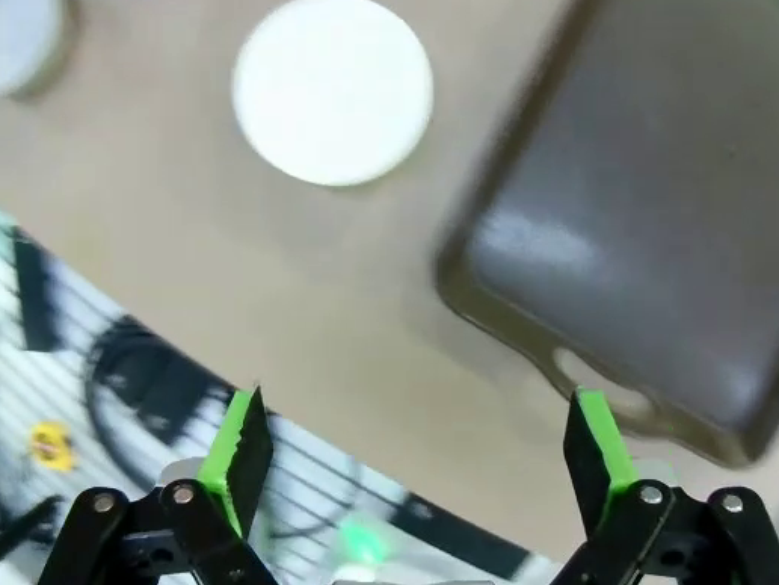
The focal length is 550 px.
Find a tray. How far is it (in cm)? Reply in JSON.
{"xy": [689, 194], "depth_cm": 34.2}
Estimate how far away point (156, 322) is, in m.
0.38
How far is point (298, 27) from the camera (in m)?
0.31
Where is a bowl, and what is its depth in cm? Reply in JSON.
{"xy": [331, 88], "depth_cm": 31.7}
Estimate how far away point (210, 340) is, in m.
0.38
